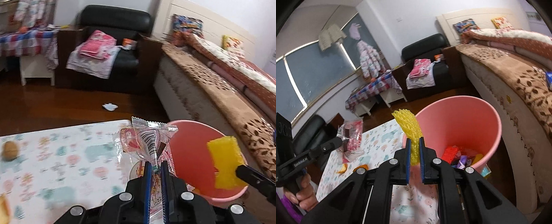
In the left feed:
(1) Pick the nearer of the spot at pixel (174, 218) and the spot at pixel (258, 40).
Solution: the spot at pixel (174, 218)
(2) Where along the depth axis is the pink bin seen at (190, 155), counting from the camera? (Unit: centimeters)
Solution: about 41.0 cm
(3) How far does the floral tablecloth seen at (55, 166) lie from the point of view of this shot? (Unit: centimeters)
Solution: about 24.5 cm
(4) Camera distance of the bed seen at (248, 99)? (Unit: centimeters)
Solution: about 71.0 cm
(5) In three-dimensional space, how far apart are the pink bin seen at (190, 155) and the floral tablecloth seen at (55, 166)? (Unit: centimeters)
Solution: about 33.9 cm
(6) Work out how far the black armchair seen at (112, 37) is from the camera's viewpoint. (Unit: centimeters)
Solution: about 143.4 cm
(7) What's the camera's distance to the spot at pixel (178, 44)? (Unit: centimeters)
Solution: about 153.7 cm
